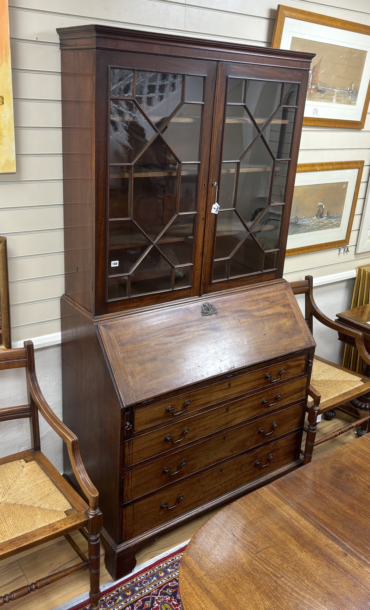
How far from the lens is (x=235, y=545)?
59.3 inches

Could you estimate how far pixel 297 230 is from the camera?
3.35m

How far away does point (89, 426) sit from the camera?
232cm

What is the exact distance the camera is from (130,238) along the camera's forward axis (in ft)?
6.85

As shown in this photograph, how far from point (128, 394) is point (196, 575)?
30.5 inches

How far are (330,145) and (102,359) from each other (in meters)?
2.20

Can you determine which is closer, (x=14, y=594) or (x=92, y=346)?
(x=14, y=594)

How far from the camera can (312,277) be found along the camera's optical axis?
131 inches

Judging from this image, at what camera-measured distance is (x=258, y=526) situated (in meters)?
1.59

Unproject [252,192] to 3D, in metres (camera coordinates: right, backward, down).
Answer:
(0.33, -2.46, -0.55)

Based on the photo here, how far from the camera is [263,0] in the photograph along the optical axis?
2639mm

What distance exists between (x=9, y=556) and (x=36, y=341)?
0.96 meters

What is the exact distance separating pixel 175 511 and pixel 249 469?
0.49 m

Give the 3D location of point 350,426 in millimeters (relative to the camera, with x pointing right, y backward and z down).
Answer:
(966, -2945, 711)

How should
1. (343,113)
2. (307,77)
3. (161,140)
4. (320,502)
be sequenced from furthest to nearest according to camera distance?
(343,113)
(307,77)
(161,140)
(320,502)

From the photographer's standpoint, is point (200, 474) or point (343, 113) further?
point (343, 113)

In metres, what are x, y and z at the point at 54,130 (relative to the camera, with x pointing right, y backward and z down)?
(-0.56, -2.16, -0.75)

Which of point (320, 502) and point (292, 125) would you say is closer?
point (320, 502)

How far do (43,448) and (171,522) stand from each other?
0.77 metres

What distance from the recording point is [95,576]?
6.47 feet

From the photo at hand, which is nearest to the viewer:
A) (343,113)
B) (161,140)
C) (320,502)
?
(320,502)

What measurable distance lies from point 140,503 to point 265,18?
253 cm

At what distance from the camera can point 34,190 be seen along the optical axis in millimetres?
2180
